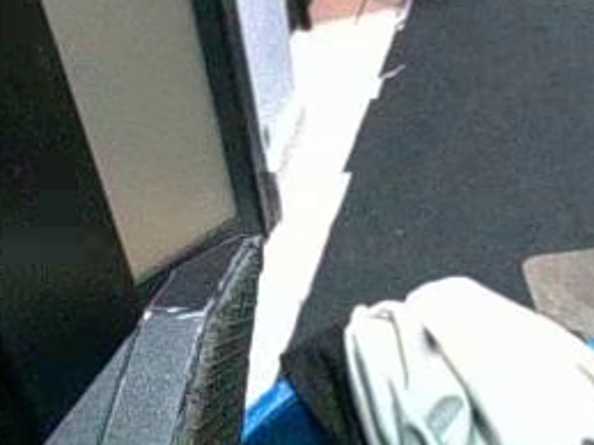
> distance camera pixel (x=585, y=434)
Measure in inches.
17.3 inches.
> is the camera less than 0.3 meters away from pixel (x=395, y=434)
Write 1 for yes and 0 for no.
0
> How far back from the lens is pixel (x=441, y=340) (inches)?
18.9 inches.
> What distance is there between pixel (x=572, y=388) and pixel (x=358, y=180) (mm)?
996 millimeters.
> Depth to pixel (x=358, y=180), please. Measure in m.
1.440 meters.
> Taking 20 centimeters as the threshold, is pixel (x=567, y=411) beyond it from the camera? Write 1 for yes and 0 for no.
1
